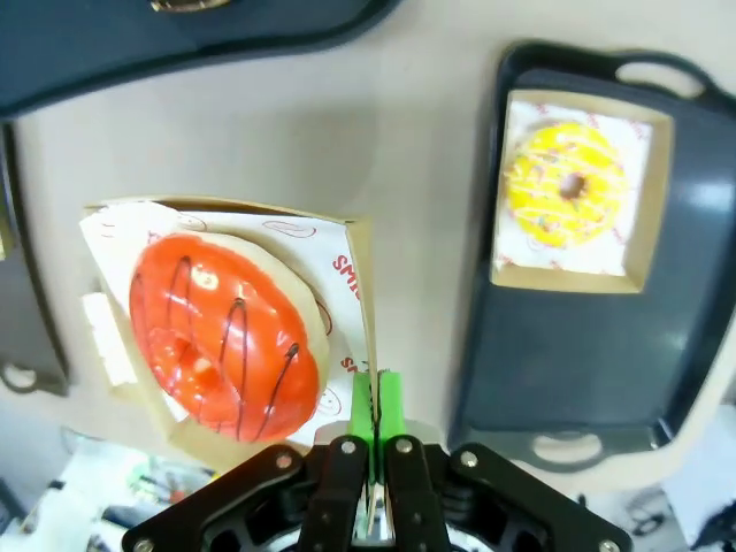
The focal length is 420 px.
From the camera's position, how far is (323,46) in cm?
27.7

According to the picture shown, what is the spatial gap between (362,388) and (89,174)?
372 millimetres

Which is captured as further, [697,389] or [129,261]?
[697,389]

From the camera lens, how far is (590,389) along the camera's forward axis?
38.1 cm

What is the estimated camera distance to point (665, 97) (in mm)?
255

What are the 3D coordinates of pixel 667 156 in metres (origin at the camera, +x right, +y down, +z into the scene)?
(0.223, -0.096, 0.245)

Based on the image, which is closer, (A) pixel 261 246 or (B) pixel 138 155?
(A) pixel 261 246

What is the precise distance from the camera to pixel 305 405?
0.437 feet

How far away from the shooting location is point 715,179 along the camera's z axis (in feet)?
0.905

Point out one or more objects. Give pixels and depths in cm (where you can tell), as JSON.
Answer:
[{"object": "yellow-iced donut", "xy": [568, 183], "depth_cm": 26.6}, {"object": "red-iced donut", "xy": [224, 340], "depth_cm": 12.2}, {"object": "cardboard box", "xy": [366, 301]}]

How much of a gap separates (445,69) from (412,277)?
172mm

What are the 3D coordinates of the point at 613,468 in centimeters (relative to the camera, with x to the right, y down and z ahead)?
(31.7, 23.8, 43.9)

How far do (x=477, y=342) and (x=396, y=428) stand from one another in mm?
266

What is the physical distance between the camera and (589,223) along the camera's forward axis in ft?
0.897

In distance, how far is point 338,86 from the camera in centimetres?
29.0

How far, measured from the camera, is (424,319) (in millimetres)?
369

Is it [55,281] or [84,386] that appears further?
[84,386]

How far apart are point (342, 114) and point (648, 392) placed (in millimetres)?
421
